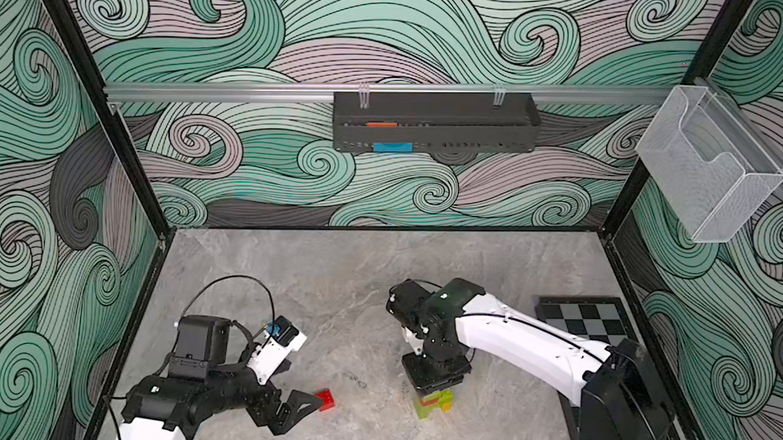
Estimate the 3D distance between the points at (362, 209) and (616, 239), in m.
0.690
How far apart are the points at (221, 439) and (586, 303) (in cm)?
80.8
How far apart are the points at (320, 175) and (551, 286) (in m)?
0.620
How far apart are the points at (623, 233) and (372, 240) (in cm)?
65.6
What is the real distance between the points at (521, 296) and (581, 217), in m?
0.334
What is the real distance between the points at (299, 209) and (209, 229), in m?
0.251
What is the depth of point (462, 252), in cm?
119.2
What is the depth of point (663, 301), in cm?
106.6
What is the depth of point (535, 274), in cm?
114.2
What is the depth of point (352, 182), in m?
1.177
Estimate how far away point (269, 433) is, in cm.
89.5
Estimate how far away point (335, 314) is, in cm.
106.5
